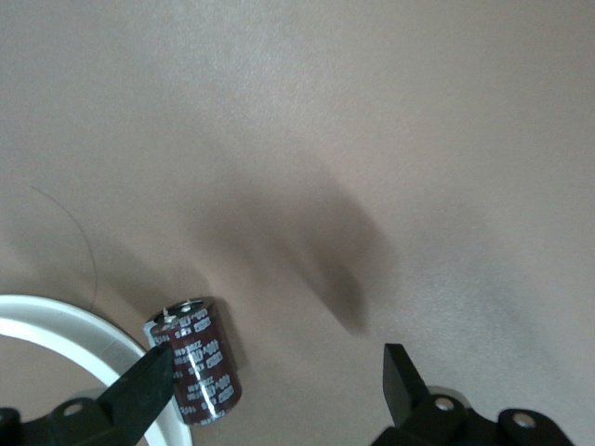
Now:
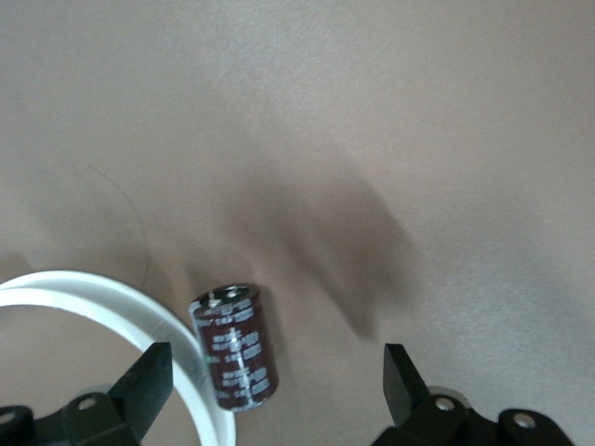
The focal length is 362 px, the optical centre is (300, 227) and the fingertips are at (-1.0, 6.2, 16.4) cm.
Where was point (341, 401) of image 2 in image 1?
[305, 406]
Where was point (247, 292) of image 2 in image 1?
[202, 304]
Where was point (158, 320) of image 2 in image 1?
[108, 340]
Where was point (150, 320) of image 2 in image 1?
[99, 340]
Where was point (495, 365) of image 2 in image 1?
[464, 365]
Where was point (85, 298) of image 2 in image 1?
[29, 322]
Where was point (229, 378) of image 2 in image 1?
[194, 391]
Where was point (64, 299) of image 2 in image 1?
[6, 324]
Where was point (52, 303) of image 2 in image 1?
out of view
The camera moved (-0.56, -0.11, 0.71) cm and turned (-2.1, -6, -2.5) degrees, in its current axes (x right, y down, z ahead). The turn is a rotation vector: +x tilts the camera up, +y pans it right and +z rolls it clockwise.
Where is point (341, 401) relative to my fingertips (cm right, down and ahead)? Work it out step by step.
Match in image 1: (305, 406)
Lens distortion: small
Without the rotation = (305, 406) rotated by (2.1, 6, 2.5) degrees = (335, 392)
Parallax in y = 392 - 401 = -9 px, too small to triangulate
Estimated depth ≈ 17.4 cm
Right of the camera = (x - centre x) * depth / focal length = (341 - 300) * 17.4 / 362 = 2.0 cm
Down from the camera = (y - centre y) * depth / focal length = (401 - 227) * 17.4 / 362 = 8.4 cm
Offset = (right, down, depth) - fingertips = (2.0, 8.4, 17.4) - (-1.0, 6.2, 16.4) = (3.0, 2.2, 1.0) cm
Is that point where the fingertips would close? no
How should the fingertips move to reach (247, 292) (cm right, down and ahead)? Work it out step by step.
Match in image 1: (202, 304)
Lens distortion: small
Without the rotation = (202, 304) rotated by (2.1, 6, 2.5) degrees = (239, 285)
Parallax in x = 239 - 247 = -8 px, too small to triangulate
Estimated depth ≈ 15.3 cm
Right of the camera = (x - centre x) * depth / focal length = (247 - 300) * 15.3 / 362 = -2.2 cm
Down from the camera = (y - centre y) * depth / focal length = (292 - 227) * 15.3 / 362 = 2.7 cm
Offset = (right, down, depth) - fingertips = (-2.2, 2.7, 15.3) - (-1.0, 6.2, 16.4) = (-1.2, -3.5, -1.1) cm
Is that point where the fingertips would close? no
